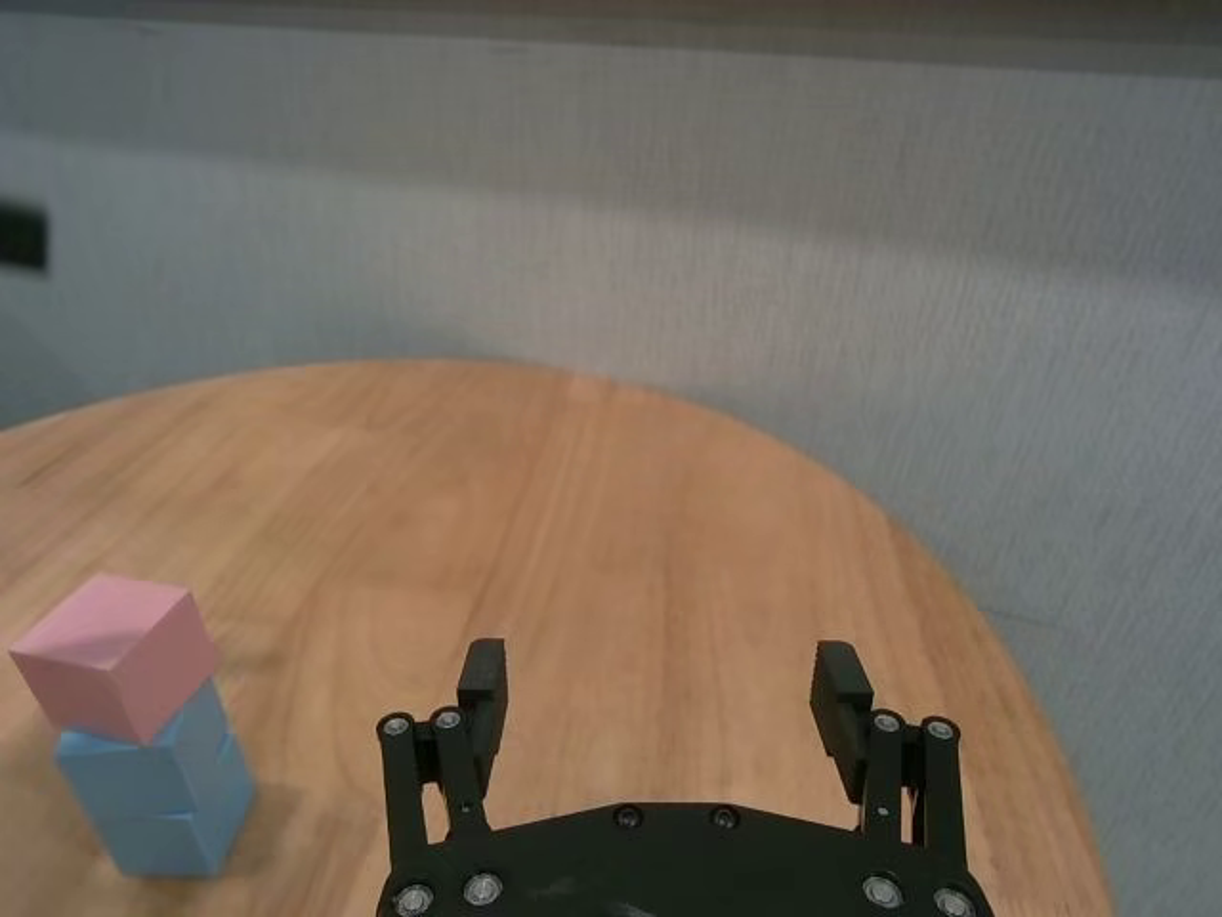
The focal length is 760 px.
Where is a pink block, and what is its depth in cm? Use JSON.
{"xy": [121, 654], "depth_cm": 18.7}
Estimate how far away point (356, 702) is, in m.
0.29
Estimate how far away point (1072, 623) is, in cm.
48.9
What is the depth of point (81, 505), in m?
0.39
